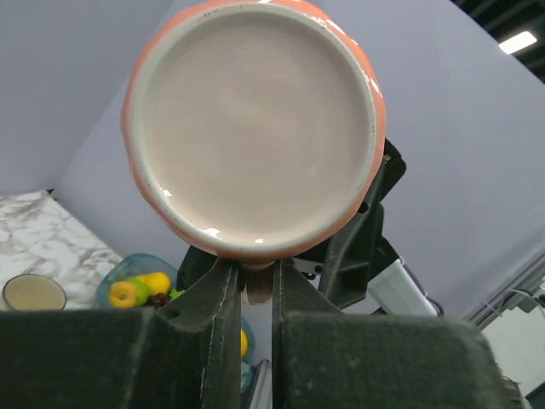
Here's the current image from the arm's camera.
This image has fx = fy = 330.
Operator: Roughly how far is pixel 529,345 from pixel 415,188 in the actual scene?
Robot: 54.6 centimetres
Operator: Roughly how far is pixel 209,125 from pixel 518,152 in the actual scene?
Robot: 82.6 centimetres
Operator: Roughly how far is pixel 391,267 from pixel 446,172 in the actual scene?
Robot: 45.6 centimetres
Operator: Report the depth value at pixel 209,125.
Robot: 10.0 centimetres
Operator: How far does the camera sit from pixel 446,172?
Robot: 74.4 centimetres
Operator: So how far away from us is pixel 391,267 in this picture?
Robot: 39.3 centimetres
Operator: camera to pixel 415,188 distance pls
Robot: 76.1 centimetres
